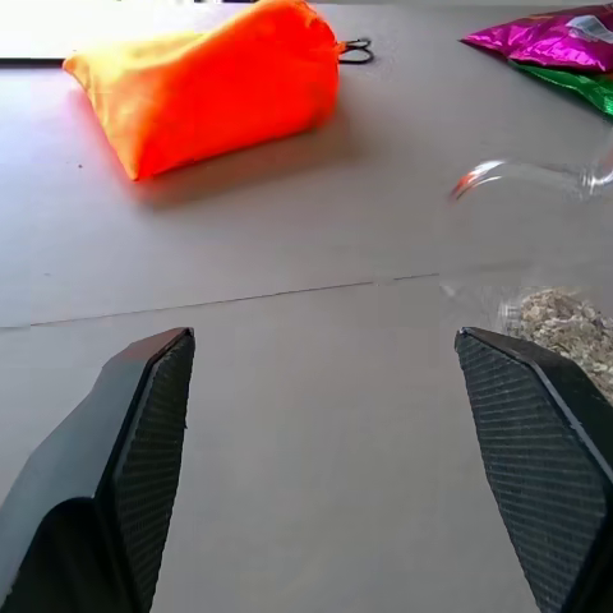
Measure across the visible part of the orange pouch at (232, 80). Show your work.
Actual size: about 16.1 cm
Opposite edges: (100, 119), (344, 48)
Apparent size = sqrt((344 - 100)^2 + (119 - 48)^2) = 254 px
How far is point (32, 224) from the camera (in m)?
0.26
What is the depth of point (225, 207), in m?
0.28
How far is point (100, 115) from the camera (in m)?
0.29
